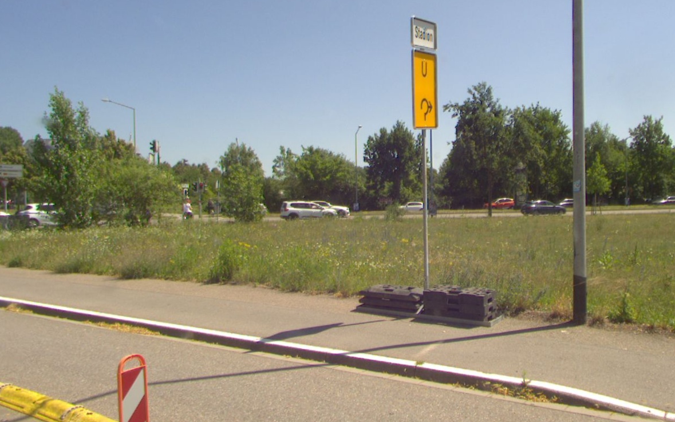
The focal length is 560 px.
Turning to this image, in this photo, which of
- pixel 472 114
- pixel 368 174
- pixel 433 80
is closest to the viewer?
pixel 433 80

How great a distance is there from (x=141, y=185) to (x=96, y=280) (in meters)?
17.5

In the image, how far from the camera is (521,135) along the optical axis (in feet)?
144

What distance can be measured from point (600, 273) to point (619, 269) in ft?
4.56

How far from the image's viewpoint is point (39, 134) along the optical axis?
82.0 ft

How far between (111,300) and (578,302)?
662 cm

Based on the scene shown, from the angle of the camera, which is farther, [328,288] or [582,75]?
[328,288]

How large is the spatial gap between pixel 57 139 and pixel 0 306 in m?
18.2

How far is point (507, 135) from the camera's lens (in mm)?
43742

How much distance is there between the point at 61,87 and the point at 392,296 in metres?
22.4

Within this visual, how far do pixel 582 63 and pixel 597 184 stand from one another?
45.6m

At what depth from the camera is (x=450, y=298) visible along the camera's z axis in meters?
6.59

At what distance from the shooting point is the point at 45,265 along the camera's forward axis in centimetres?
1323

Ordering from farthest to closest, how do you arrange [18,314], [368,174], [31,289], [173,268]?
[368,174] > [173,268] > [31,289] > [18,314]

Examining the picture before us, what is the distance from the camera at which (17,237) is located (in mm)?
20119

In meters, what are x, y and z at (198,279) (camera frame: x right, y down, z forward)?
(-2.44, 1.18, 10.34)

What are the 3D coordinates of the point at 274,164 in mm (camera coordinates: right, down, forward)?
(-7773, -5640, 71833)

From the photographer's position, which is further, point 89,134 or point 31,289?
point 89,134

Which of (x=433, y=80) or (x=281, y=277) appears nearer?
(x=433, y=80)

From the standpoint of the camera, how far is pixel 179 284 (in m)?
10.2

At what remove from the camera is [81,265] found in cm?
1250

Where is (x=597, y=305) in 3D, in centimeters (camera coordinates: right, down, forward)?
(320, 112, 667)

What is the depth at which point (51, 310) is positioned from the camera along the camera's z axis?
8.64m
